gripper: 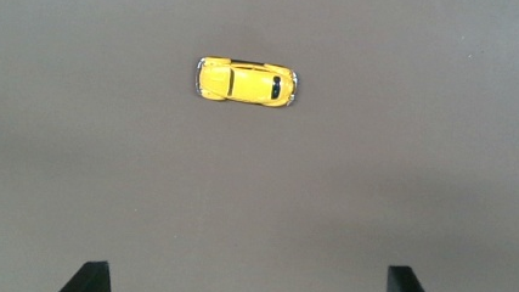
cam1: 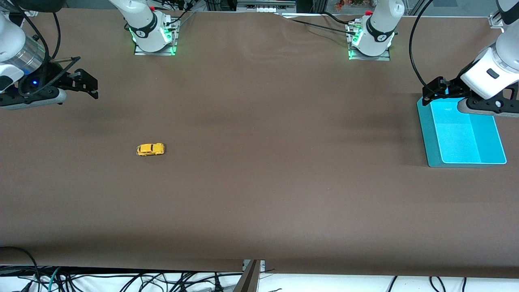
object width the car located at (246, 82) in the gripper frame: 4.5cm
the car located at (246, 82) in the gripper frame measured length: 11.3cm
